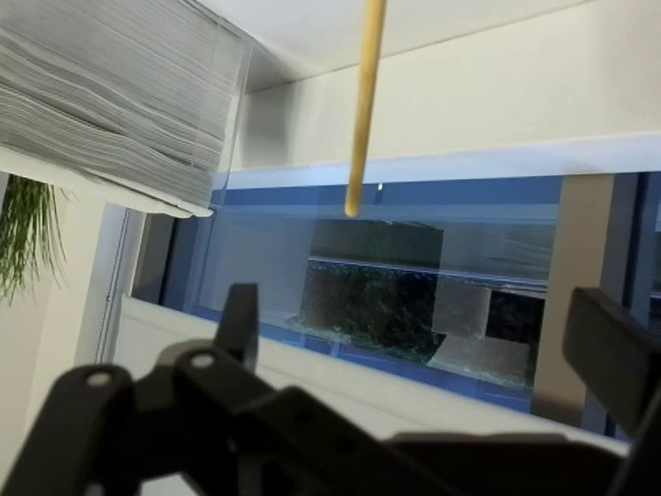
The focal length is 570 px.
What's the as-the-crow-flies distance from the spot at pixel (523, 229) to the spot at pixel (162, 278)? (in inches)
Roughly 28.9 in.
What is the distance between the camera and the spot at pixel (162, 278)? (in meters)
Roughly 1.187 m.
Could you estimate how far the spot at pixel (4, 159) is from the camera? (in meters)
Roughly 0.422 m.
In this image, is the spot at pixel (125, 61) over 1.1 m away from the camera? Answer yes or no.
No.
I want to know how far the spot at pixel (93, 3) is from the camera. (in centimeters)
Roughly 43.8 cm.
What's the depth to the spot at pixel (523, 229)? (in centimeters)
Roughly 79.4 cm.
